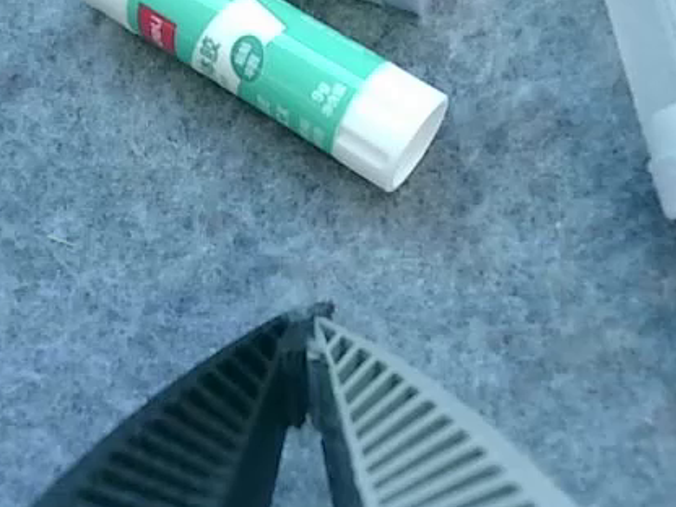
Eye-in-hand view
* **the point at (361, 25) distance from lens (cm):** 15.1
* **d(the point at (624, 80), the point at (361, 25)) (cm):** 5.3
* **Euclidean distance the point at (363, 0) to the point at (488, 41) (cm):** 2.8
